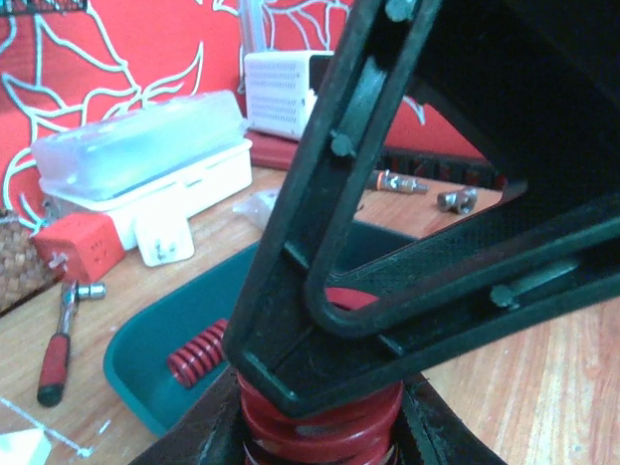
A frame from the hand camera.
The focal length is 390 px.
- the point at <404, 230> vs the point at <546, 442> depth delta: 25cm
- real distance the point at <429, 261> to the point at <413, 392>: 3cm
- distance camera to the point at <413, 392>: 7cm
- the point at <82, 96> camera depth: 58cm
